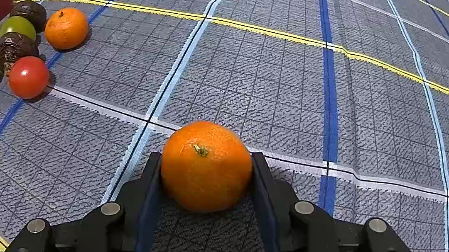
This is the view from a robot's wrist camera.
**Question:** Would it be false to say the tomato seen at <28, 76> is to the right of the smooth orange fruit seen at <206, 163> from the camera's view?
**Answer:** yes

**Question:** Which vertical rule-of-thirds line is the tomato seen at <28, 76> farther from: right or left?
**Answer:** right

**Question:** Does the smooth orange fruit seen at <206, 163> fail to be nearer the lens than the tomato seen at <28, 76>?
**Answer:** no

